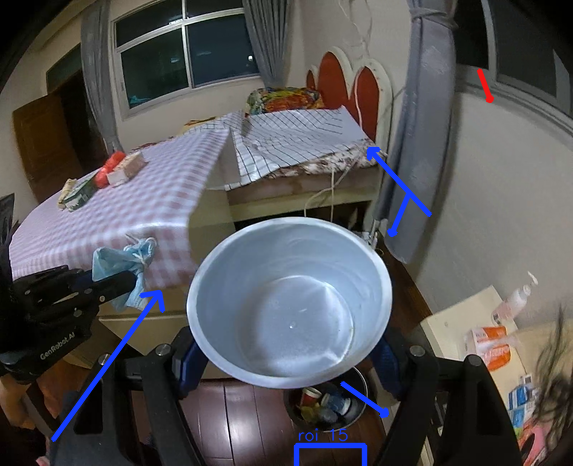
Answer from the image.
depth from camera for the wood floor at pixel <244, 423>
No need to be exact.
0.58 meters
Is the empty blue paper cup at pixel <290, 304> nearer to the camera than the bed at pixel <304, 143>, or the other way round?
The empty blue paper cup
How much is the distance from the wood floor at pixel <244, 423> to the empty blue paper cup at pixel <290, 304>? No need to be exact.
0.77 meters
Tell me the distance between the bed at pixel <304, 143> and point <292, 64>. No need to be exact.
1.45 meters
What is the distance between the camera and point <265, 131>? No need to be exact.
1.33 meters
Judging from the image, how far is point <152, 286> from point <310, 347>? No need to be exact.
0.25 meters
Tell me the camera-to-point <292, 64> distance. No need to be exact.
1.66 meters
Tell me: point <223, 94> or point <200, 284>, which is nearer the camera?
Point <200, 284>
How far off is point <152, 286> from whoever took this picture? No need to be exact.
0.26 meters
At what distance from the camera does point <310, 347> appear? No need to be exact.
0.11 meters
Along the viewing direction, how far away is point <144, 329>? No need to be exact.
0.36 meters
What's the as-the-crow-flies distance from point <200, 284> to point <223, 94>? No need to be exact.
2.41 meters
